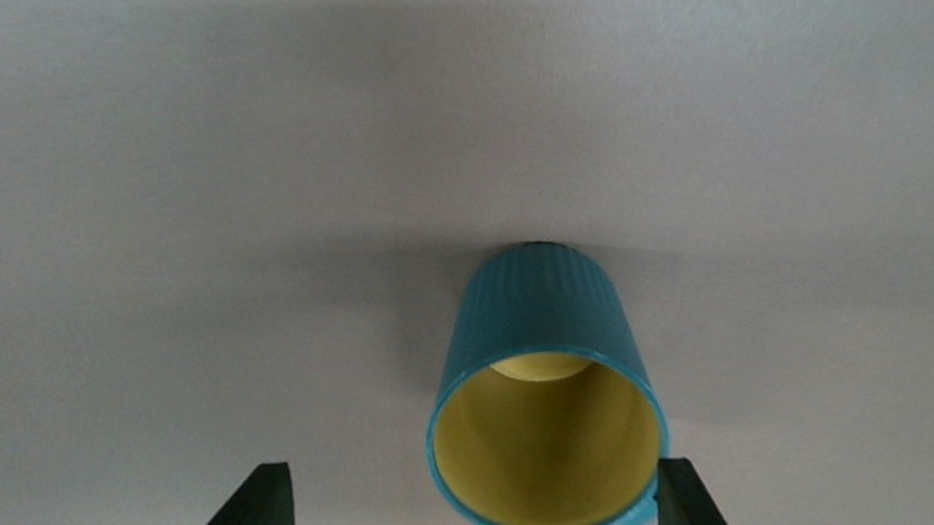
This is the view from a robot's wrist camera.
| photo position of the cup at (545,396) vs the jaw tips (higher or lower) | Higher |
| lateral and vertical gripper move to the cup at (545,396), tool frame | Right: 2.6 centimetres / down: 2.6 centimetres |
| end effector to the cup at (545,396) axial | 12.5 centimetres |
